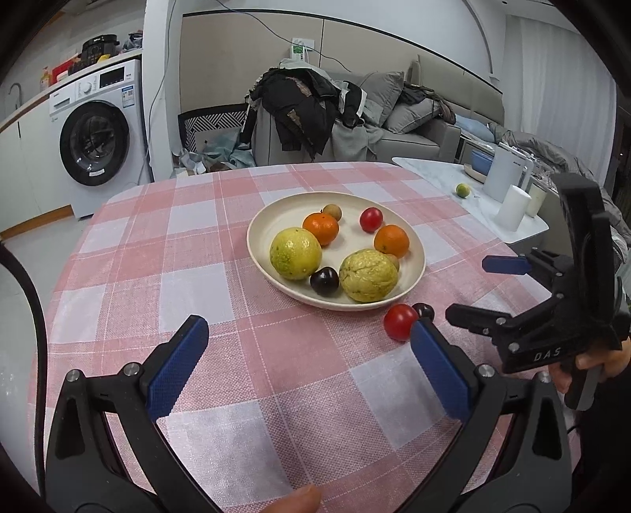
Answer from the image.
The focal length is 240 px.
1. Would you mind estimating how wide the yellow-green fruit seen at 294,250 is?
4.5 centimetres
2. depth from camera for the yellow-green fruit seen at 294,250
20.7 centimetres
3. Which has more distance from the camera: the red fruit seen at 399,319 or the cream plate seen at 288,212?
the cream plate
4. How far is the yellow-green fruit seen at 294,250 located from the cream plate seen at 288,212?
11.6 centimetres
